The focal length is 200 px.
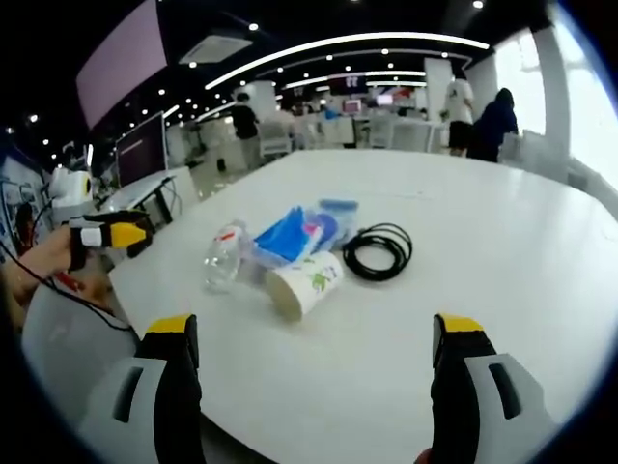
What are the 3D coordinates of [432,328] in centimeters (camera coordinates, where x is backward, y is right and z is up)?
(-18.9, 13.9, -11.6)

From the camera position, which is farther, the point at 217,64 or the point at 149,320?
the point at 217,64

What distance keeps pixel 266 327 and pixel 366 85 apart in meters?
3.322

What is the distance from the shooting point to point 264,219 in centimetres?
47.4

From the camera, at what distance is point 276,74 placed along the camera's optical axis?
442.5cm

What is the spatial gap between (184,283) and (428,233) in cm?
45.9

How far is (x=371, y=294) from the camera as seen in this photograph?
253 millimetres

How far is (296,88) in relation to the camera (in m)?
2.889

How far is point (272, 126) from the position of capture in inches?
103.81

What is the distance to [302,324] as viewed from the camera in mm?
229

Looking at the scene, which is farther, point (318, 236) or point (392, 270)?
point (318, 236)

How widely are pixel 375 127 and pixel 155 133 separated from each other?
2.916m

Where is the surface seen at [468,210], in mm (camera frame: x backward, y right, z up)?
(-386, 373, 43)

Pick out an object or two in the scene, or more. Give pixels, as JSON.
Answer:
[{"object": "white table", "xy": [502, 242]}]

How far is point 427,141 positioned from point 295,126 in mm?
2007

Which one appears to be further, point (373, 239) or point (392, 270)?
point (373, 239)

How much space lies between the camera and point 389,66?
157.96 inches

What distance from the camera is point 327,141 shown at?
4.289m
